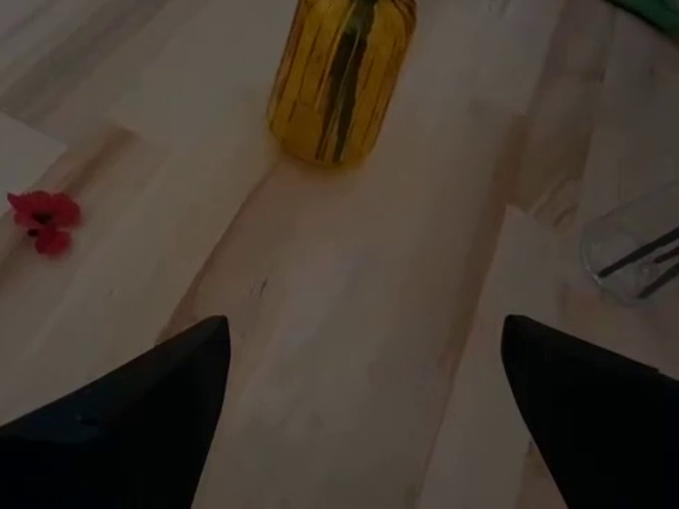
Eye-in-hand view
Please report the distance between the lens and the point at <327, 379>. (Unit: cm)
Roughly 22.3 centimetres.
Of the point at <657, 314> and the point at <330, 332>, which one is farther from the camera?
The point at <657, 314>.
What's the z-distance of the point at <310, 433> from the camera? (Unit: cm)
Roughly 21.1 centimetres.
